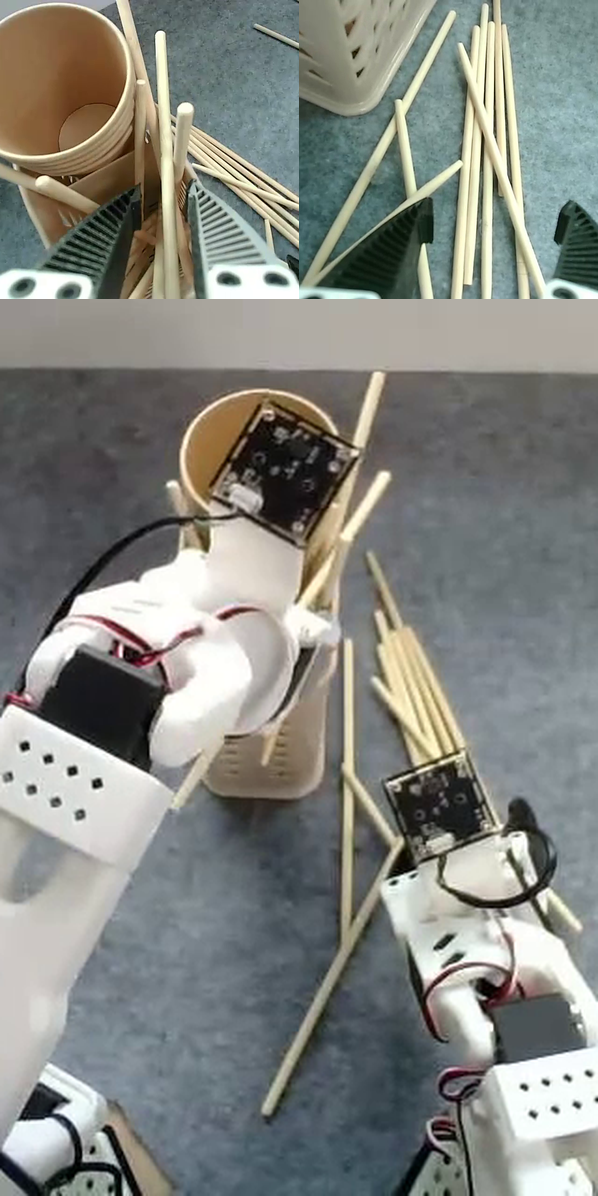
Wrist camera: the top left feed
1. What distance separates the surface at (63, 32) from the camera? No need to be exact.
I'd estimate 15cm.
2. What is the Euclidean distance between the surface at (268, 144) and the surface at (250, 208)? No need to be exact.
Around 7cm.
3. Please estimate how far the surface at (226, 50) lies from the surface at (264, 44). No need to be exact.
About 5cm apart.
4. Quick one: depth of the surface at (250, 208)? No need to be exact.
Estimated at 27cm.
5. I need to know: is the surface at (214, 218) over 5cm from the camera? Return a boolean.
true
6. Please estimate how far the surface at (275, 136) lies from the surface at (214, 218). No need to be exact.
About 22cm.
